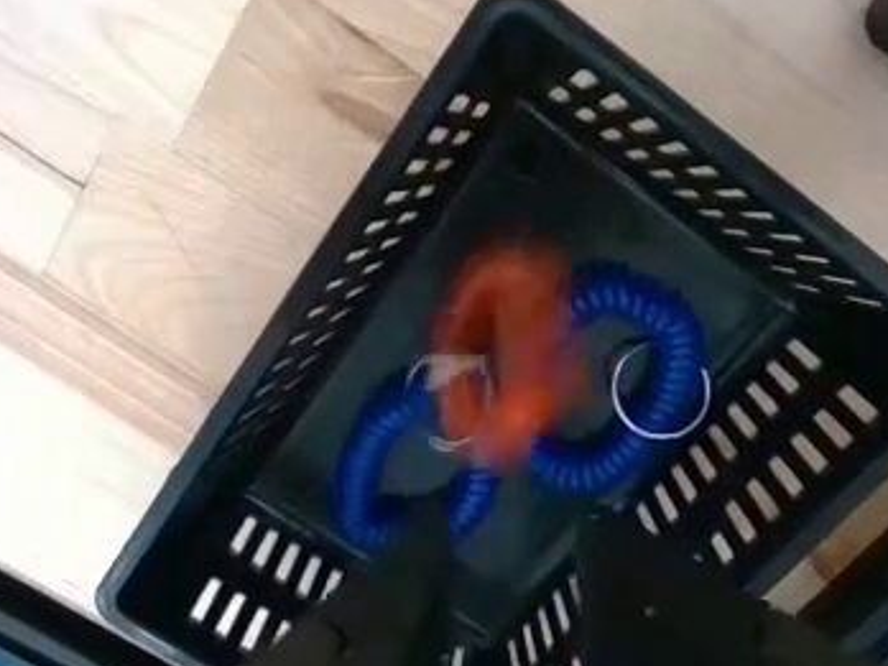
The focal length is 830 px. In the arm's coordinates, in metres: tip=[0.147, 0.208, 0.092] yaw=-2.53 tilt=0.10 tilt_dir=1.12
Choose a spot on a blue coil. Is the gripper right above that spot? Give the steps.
Blue coil: at (577, 468)
Where the gripper would land: (526, 318)
Offset right in the picture ~ 0.015 m
Offset up in the picture ~ -0.038 m
Picture right, in the arm's axes = (cos(yaw), sin(yaw)) = (cos(-2.53), sin(-2.53)) = (-0.819, -0.574)
Picture up, in the arm's axes = (-sin(yaw), cos(yaw)) = (0.574, -0.819)
Move = offset right * picture right + offset up * picture up = 0.015 * (-0.819, -0.574) + (-0.038) * (0.574, -0.819) = (-0.034, 0.023) m
Goal = tip + move = (0.147, 0.208) + (-0.034, 0.023) = (0.113, 0.231) m
Distance to move = sqrt((-0.034)**2 + 0.023**2) = 0.041 m
Lined up (within 0.02 m)? 0.041 >= 0.02, so no
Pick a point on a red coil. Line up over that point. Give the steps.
Red coil: at (511, 330)
Where the gripper would land: (526, 318)
Offset right in the picture ~ -0.003 m
Offset up in the picture ~ -0.003 m
Picture right, in the arm's axes = (cos(yaw), sin(yaw)) = (cos(-2.53), sin(-2.53)) = (-0.819, -0.574)
Picture up, in the arm's axes = (-sin(yaw), cos(yaw)) = (0.574, -0.819)
Move = offset right * picture right + offset up * picture up = -0.003 * (-0.819, -0.574) + (-0.003) * (0.574, -0.819) = (0.001, 0.004) m
Goal = tip + move = (0.147, 0.208) + (0.001, 0.004) = (0.148, 0.212) m
Distance to move = sqrt(0.001**2 + 0.004**2) = 0.004 m
Already lined up (within 0.02 m)? 0.004 < 0.02, so yes
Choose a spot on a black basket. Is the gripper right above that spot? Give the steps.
Black basket: at (246, 572)
Where the gripper would land: (526, 318)
Offset right in the picture ~ -0.067 m
Offset up in the picture ~ -0.061 m
Picture right, in the arm's axes = (cos(yaw), sin(yaw)) = (cos(-2.53), sin(-2.53)) = (-0.819, -0.574)
Picture up, in the arm's axes = (-sin(yaw), cos(yaw)) = (0.574, -0.819)
Move = offset right * picture right + offset up * picture up = -0.067 * (-0.819, -0.574) + (-0.061) * (0.574, -0.819) = (0.020, 0.088) m
Goal = tip + move = (0.147, 0.208) + (0.020, 0.088) = (0.167, 0.296) m
Distance to move = sqrt(0.020**2 + 0.088**2) = 0.090 m
Lined up (within 0.02 m)? 0.090 >= 0.02, so no
